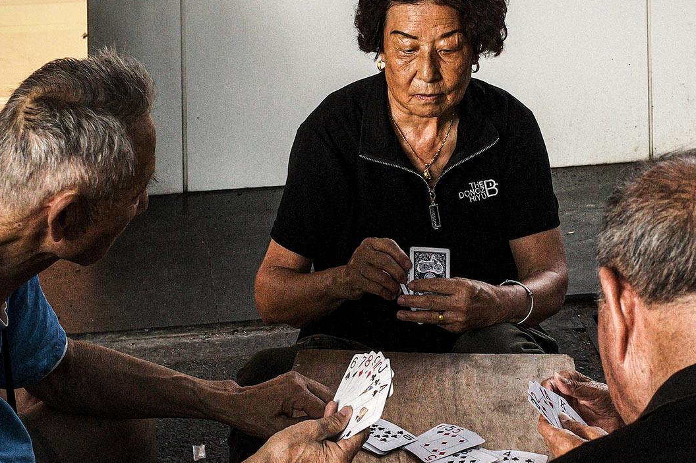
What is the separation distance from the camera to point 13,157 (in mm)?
2283

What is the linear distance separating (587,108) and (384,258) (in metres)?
4.01

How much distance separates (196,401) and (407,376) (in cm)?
50

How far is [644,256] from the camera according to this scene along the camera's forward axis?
1.56 metres

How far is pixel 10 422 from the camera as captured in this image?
2232mm

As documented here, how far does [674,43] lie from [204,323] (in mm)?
3172

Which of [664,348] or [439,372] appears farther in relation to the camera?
[439,372]

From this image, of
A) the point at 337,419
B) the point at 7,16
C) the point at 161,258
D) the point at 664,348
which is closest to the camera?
the point at 664,348

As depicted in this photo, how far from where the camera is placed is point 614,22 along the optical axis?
6682 mm

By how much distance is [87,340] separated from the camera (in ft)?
16.6

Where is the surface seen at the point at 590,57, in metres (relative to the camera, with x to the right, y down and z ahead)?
(1.32, -0.94, 6.69)

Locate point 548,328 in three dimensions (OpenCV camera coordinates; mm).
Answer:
(818, 394, 5007)

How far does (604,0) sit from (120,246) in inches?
113

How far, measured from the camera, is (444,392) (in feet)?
8.62

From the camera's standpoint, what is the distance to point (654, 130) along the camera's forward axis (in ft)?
22.3

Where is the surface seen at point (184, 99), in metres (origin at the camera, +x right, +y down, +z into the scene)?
(-0.85, -0.69, 6.59)

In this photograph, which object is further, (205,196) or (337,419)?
(205,196)

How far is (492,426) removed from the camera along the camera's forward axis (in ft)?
8.11

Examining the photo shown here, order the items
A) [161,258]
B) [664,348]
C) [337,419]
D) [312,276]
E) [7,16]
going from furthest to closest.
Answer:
[7,16] > [161,258] > [312,276] > [337,419] > [664,348]

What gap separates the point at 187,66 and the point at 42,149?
437 cm

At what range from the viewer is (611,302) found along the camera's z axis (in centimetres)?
164

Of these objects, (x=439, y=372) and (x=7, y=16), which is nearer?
(x=439, y=372)

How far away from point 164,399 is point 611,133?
4463mm
